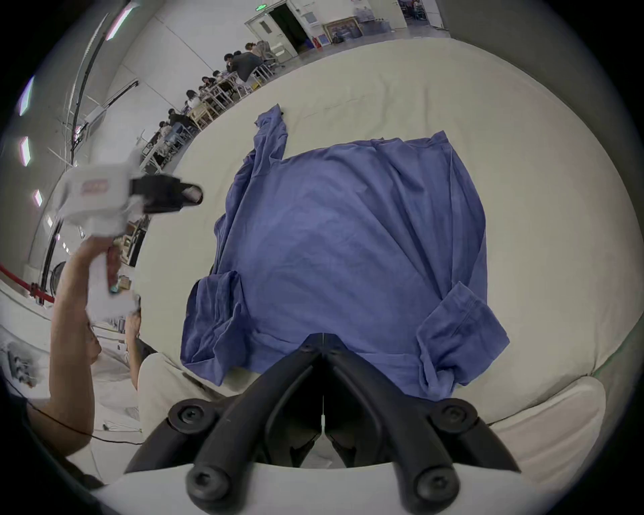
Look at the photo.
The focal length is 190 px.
### Estimate the camera's range to the surface at 438,173. Measure in centimeters.
20.4 cm

### Estimate the camera's range to the surface at 260,245. Measure in centimeters.
29.1 cm

### Estimate the camera's range to the surface at 201,180. Measure in centimeters.
56.8 cm

### Estimate the camera's range to the surface at 445,196. Measure in centimeters.
19.0 cm

### Estimate the camera's range to the surface at 436,344. Measure in centimeters.
14.4 cm

